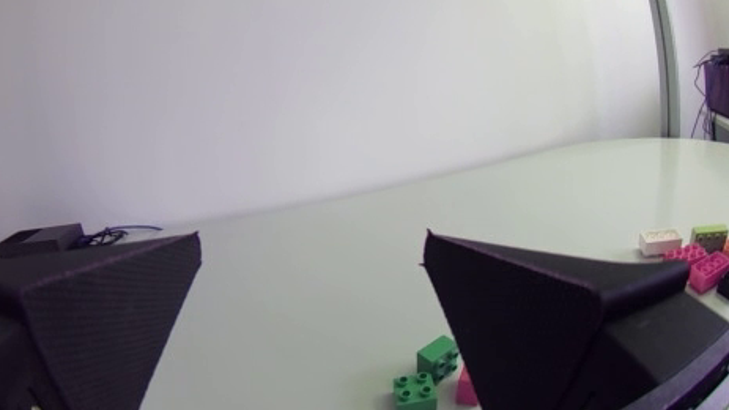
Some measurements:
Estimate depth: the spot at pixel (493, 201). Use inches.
25.6

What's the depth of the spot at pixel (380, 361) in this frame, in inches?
12.6

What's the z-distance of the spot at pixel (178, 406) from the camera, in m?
0.263

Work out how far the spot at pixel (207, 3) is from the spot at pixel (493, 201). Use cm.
70.5

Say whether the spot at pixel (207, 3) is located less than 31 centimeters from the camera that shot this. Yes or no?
no

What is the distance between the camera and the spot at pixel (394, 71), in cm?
75.7

